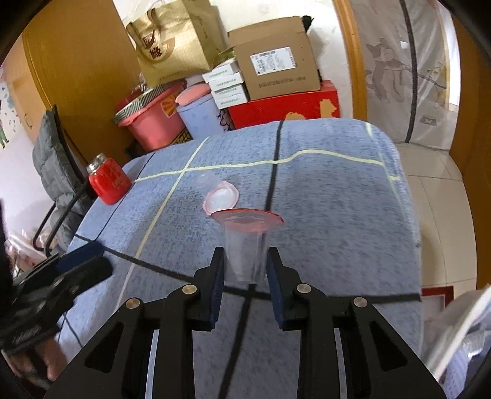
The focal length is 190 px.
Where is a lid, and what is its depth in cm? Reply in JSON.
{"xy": [222, 196], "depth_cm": 23.0}
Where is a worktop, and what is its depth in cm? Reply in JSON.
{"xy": [337, 196], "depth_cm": 16.9}
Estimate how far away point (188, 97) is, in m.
0.63
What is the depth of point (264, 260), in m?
0.12
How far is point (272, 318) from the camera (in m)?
0.12
